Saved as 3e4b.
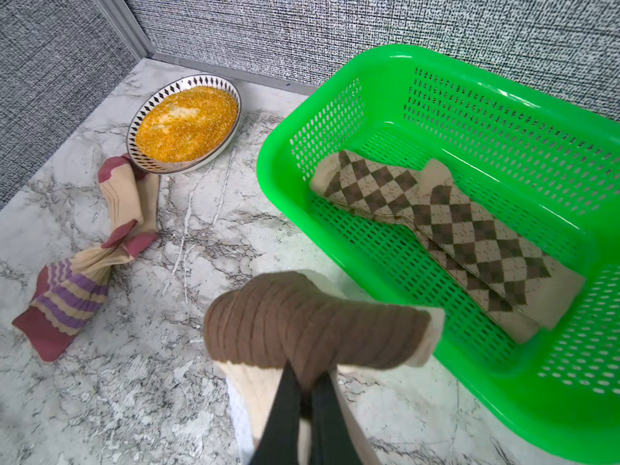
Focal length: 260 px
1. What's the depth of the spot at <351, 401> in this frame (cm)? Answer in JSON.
{"estimate_cm": 28.0}
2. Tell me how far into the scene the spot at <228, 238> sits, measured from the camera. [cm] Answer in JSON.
{"estimate_cm": 38.1}
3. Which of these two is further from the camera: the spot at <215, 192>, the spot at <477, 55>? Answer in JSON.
{"estimate": "spot at <215, 192>"}
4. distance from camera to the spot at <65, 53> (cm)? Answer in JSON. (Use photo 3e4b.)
{"estimate_cm": 50.5}
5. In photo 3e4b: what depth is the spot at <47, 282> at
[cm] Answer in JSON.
{"estimate_cm": 37.2}
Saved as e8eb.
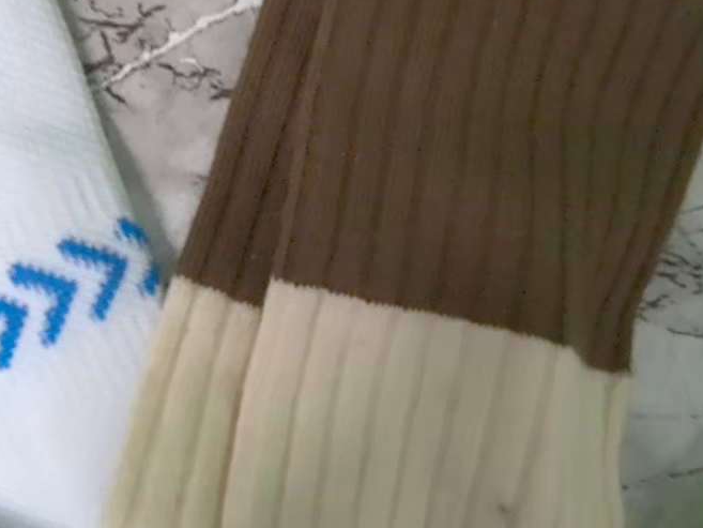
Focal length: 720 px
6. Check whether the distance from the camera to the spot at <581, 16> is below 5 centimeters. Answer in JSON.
{"estimate": false}
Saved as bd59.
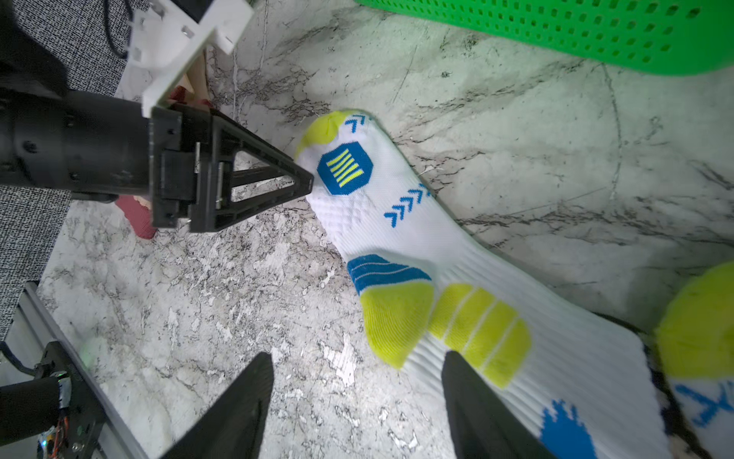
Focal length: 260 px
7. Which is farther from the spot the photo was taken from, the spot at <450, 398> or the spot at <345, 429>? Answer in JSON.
{"estimate": "spot at <345, 429>"}
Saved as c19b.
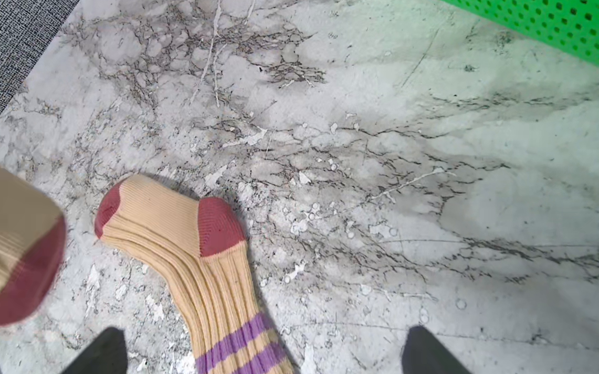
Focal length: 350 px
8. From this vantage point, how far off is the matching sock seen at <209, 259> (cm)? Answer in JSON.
{"estimate_cm": 29.5}
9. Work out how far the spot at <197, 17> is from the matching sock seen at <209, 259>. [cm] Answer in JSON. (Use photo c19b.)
{"estimate_cm": 30.3}
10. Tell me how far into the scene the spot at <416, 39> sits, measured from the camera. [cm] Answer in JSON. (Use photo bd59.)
{"estimate_cm": 24.0}
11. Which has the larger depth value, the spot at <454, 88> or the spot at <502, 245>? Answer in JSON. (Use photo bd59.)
{"estimate": "spot at <454, 88>"}
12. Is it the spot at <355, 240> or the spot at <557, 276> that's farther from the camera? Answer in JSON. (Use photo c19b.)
{"estimate": "spot at <355, 240>"}
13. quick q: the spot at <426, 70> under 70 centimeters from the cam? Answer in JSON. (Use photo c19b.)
{"estimate": true}
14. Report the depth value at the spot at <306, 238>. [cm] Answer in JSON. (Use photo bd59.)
{"estimate_cm": 24.8}
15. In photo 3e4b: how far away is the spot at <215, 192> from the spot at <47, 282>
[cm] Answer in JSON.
{"estimate_cm": 26.5}
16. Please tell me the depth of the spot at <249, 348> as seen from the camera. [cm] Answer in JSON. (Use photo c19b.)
{"estimate_cm": 26.1}
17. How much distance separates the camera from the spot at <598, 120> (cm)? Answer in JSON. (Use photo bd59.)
{"estimate_cm": 16.7}
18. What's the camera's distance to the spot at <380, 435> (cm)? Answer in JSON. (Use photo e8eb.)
{"estimate_cm": 11.0}
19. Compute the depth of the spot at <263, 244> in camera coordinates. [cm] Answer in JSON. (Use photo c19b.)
{"estimate_cm": 29.2}
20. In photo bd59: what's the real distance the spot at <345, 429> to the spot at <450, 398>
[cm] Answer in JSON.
{"estimate_cm": 14.5}
